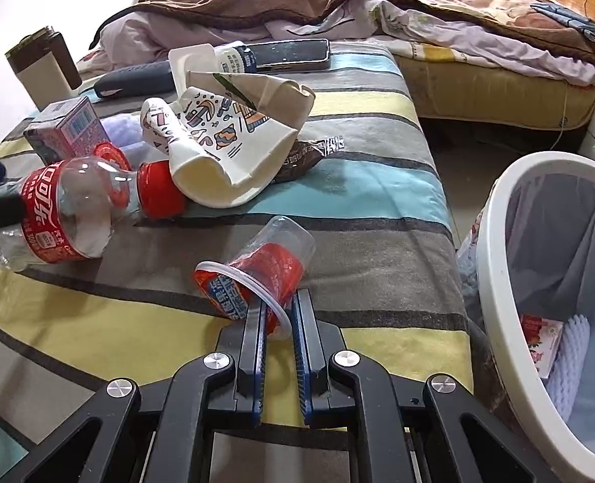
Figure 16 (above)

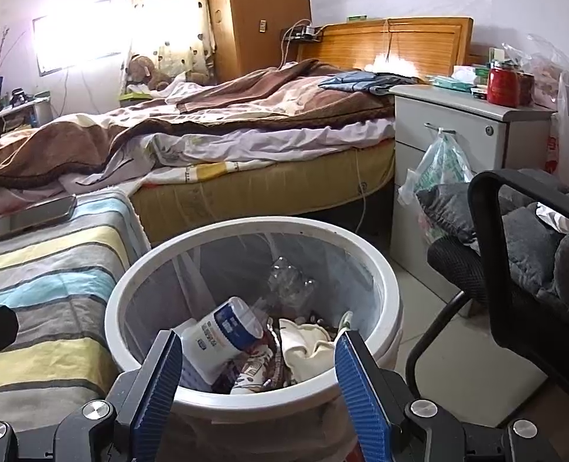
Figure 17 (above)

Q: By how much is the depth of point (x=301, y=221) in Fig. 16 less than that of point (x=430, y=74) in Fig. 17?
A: 41.7in.
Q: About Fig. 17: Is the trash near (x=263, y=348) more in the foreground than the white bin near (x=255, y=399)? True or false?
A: False.
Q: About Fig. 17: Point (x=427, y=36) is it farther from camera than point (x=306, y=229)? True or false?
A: True.
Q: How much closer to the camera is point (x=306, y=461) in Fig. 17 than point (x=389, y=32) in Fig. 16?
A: 16.9in.
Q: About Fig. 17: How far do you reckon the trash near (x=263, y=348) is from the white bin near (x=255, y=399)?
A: About 4.8in.
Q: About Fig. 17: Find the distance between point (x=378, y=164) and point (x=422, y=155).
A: About 6.2in.
